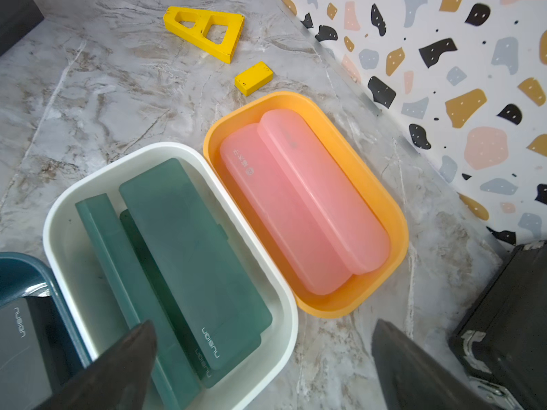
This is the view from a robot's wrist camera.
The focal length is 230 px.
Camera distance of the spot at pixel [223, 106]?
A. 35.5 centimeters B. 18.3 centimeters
A
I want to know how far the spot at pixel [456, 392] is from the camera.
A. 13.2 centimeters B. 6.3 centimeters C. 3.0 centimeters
B
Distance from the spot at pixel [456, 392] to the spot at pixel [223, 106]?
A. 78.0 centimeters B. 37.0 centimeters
B
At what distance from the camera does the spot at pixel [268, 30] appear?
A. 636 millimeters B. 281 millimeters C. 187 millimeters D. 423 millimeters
D
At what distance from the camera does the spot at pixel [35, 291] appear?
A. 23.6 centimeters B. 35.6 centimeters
A
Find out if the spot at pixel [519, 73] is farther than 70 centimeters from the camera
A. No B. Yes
A
